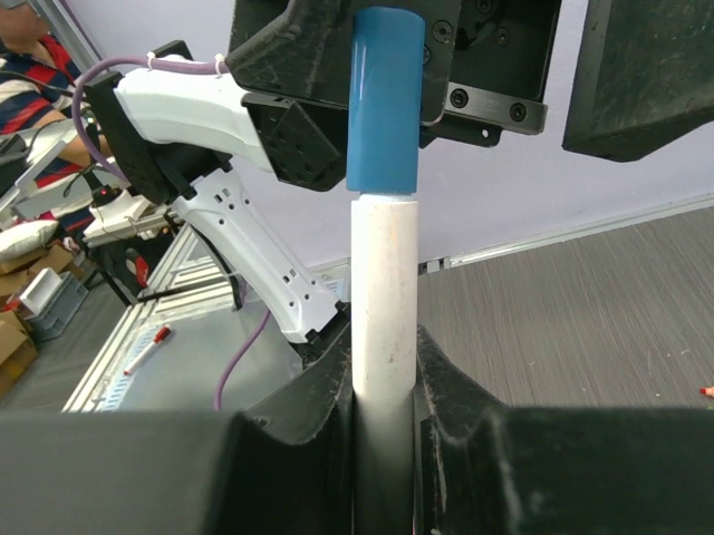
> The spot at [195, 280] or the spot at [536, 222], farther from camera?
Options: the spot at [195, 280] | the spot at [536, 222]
the spot at [195, 280]
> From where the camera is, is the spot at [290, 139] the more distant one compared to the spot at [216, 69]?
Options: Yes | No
No
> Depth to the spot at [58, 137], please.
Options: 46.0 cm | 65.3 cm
65.3 cm
